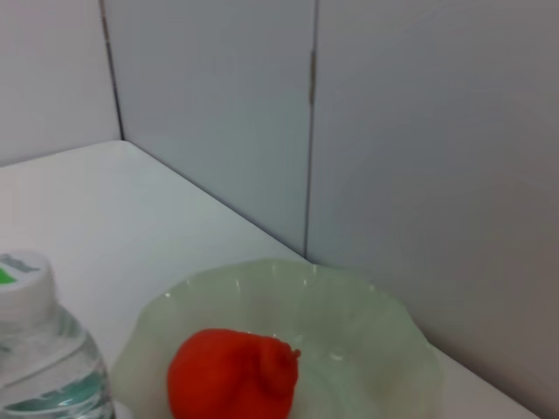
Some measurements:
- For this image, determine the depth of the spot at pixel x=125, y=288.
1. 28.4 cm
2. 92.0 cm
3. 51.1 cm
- 3
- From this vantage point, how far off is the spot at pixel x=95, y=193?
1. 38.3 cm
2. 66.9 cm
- 2
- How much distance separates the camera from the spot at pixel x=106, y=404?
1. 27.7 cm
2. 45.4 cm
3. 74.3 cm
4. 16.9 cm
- 1
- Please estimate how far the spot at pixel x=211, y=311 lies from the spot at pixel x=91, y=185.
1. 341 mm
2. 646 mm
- 1
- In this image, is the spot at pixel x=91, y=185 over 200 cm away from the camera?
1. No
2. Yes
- 1
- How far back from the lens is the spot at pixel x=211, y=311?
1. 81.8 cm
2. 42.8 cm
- 2
